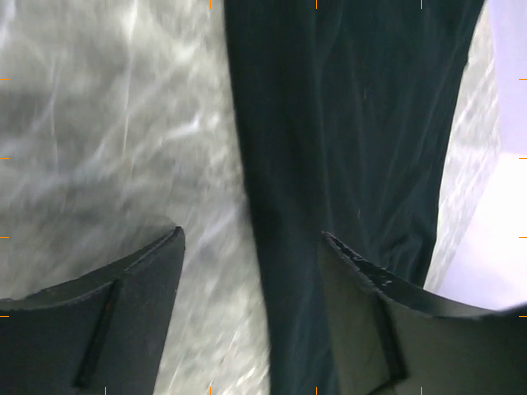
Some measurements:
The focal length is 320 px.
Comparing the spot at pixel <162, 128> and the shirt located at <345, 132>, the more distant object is the shirt located at <345, 132>.
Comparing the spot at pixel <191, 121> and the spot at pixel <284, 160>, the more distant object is the spot at pixel <284, 160>.
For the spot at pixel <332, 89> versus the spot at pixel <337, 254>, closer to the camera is the spot at pixel <337, 254>.
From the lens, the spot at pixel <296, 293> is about 0.23 m away.
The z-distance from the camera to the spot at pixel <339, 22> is 0.17 m.
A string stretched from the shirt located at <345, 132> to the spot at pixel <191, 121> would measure 0.11 m.
